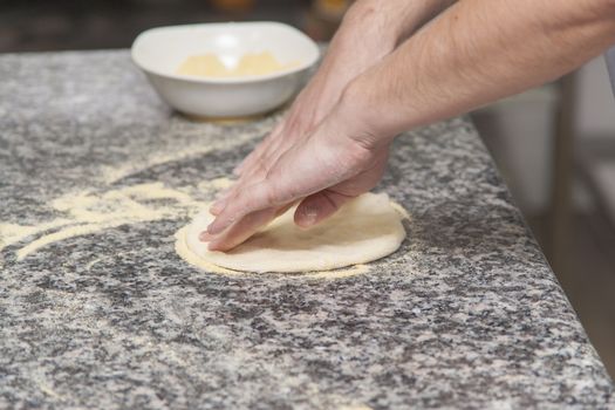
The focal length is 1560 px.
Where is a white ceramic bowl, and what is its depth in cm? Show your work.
Location: (229, 48)
Opposite edges: (137, 65), (318, 57)
Apparent size = sqrt((318 - 137)**2 + (65 - 57)**2) = 181 px
Actual size ~ 17.9 cm
Distance from the camera = focal length * actual size / apparent size = 1560 * 17.9 / 181 = 154.3 cm
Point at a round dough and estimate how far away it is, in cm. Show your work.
Location: (314, 243)
Opposite edges: (195, 254), (403, 229)
Apparent size = sqrt((403 - 195)**2 + (254 - 229)**2) = 209 px
Actual size ~ 16.8 cm
Distance from the camera = focal length * actual size / apparent size = 1560 * 16.8 / 209 = 125.4 cm
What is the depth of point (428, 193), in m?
1.329
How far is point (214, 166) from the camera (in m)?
1.396
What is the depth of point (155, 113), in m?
1.531
